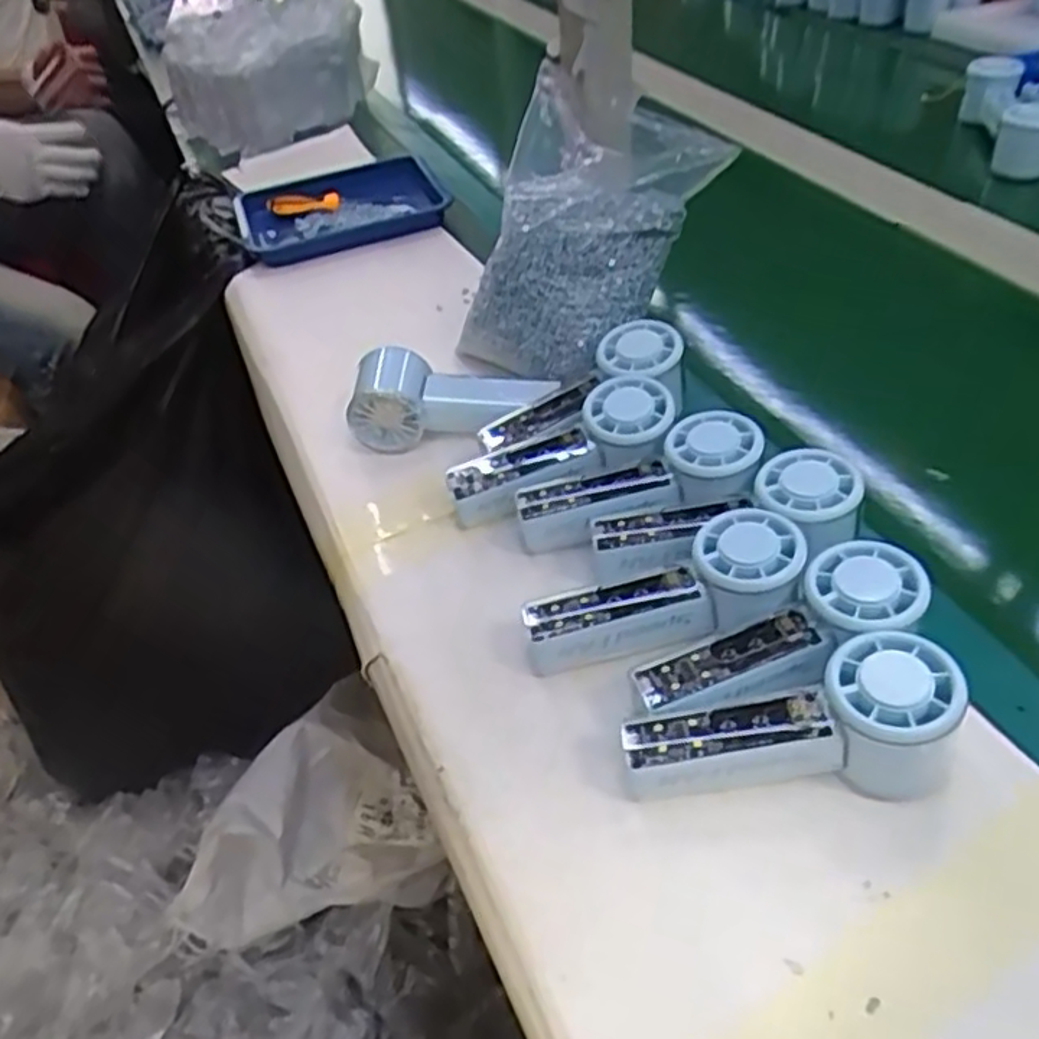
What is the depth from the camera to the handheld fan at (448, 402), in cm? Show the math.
Edges: (369, 351), (550, 393)
Real span across the line of sight: about 13.4 cm
Span in the image = sqrt((550 - 369)^2 + (393 - 351)^2) = 186 px
Focal length: about 890 px
Depth = focal length * real span / span in the image = 890 * 13.4 / 186 = 64.1 cm
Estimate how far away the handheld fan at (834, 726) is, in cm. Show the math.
Edges: (622, 724), (961, 724)
Real span across the line of sight: about 15.9 cm
Span in the image = 961 - 622 = 339 px
Depth = focal length * real span / span in the image = 890 * 15.9 / 339 = 41.7 cm
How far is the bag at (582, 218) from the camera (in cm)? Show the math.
Edges: (639, 108), (513, 375)
Real span across the line of sight: about 21.0 cm
Span in the image = sqrt((639 - 513)^2 + (375 - 108)^2) = 295 px
Depth = focal length * real span / span in the image = 890 * 21.0 / 295 = 63.4 cm
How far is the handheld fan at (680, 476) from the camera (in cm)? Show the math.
Edges: (515, 517), (764, 440)
Real span across the line of sight: about 15.7 cm
Span in the image = sqrt((764 - 515)^2 + (517 - 440)^2) = 261 px
Depth = focal length * real span / span in the image = 890 * 15.7 / 261 = 53.5 cm
